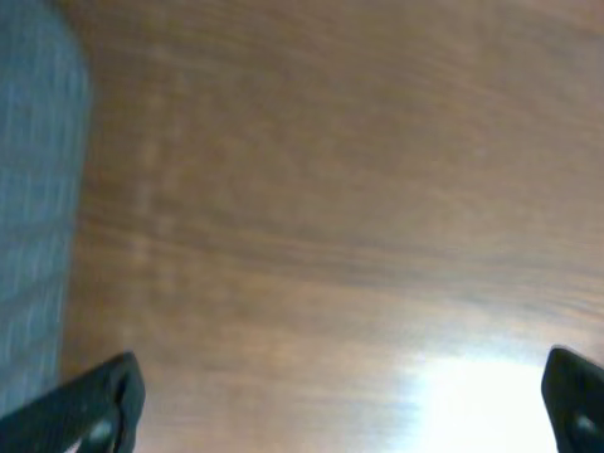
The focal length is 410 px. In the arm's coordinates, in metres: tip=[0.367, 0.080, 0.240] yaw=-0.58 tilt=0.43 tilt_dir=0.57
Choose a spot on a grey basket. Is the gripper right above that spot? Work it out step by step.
Grey basket: pixel (15, 92)
Spot straight below the gripper: (289, 248)
Offset right in the image ≈ -0.136 m
Offset up in the image ≈ 0.090 m
Image right, in the arm's axes = (cos(yaw), sin(yaw)) = (cos(-0.58), sin(-0.58)) = (0.836, -0.548)
Image up, in the arm's axes = (-sin(yaw), cos(yaw)) = (0.548, 0.836)
Move = offset right × image right + offset up × image up = -0.136 × (0.836, -0.548) + 0.090 × (0.548, 0.836) = (-0.064, 0.150) m
Goal = tip + move = (0.367, 0.080) + (-0.064, 0.150) = (0.303, 0.230) m
Distance to move = √((-0.064)² + 0.150²) = 0.163 m
Lined up (within 0.02 m)? 0.163 ≥ 0.02, so no
